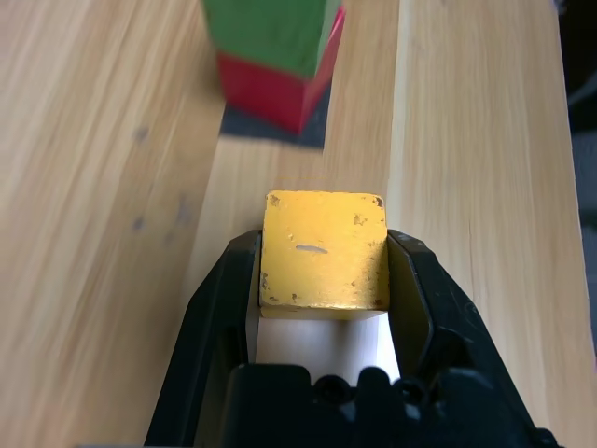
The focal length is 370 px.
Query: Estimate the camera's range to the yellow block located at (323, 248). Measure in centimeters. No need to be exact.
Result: Approx. 12 centimetres.
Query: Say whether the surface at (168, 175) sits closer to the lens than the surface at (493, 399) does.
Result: No.
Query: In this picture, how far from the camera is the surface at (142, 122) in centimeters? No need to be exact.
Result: Approx. 17 centimetres.
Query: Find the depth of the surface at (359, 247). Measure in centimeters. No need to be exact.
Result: Approx. 12 centimetres.
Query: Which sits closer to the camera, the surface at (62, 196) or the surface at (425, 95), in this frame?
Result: The surface at (62, 196).
